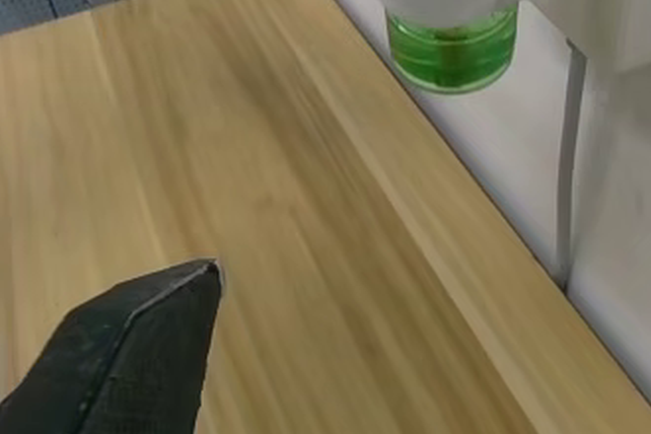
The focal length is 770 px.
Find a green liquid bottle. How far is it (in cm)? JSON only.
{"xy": [454, 44], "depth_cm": 21.5}
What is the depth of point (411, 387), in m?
0.389
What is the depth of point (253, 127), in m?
0.553
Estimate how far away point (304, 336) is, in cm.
41.8
